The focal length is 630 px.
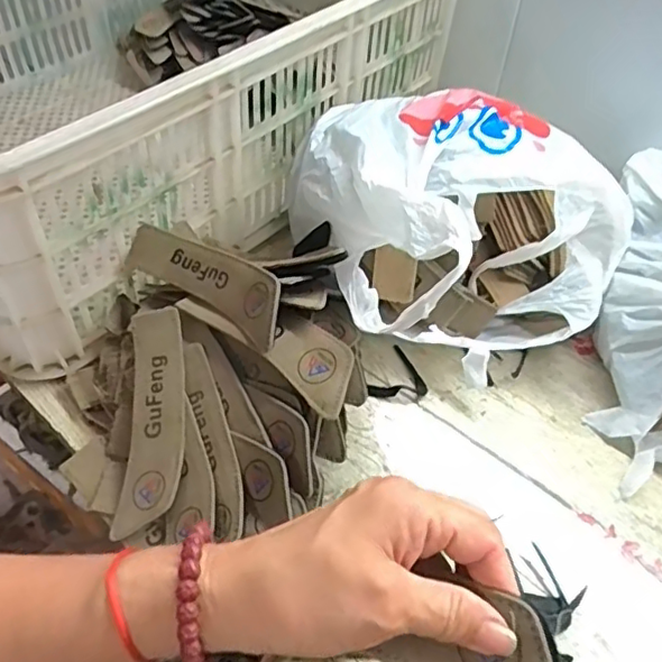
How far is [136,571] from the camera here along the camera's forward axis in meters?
0.242

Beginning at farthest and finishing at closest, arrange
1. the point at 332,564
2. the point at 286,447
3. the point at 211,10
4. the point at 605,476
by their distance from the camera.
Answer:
the point at 211,10 → the point at 605,476 → the point at 286,447 → the point at 332,564

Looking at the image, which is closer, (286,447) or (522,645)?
(522,645)

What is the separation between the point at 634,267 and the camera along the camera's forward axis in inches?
21.14

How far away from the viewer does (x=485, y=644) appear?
24.1cm

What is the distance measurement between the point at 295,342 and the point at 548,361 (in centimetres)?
24.8

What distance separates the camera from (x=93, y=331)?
51.9 cm

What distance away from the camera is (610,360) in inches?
20.15

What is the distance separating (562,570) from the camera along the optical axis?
419 mm

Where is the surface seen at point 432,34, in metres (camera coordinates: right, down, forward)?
(0.114, -0.332, 0.708)

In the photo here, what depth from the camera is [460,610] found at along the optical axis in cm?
23.9

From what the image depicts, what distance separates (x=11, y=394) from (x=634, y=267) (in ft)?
2.799

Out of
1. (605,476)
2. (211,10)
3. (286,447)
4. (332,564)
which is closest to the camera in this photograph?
(332,564)

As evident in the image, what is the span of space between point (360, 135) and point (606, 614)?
0.383 m

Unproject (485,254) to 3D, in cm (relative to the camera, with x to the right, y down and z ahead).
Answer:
(13.4, -6.7, 54.9)

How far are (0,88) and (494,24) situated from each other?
2.015 feet

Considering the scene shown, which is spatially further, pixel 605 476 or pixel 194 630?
pixel 605 476

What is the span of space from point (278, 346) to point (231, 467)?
8.5 centimetres

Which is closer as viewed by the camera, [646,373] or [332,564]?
[332,564]

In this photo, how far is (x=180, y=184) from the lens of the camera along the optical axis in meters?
0.498

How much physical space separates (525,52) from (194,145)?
0.462 metres

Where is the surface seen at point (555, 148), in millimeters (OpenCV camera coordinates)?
(192, -156, 540)

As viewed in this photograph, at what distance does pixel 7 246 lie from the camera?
40.8 cm
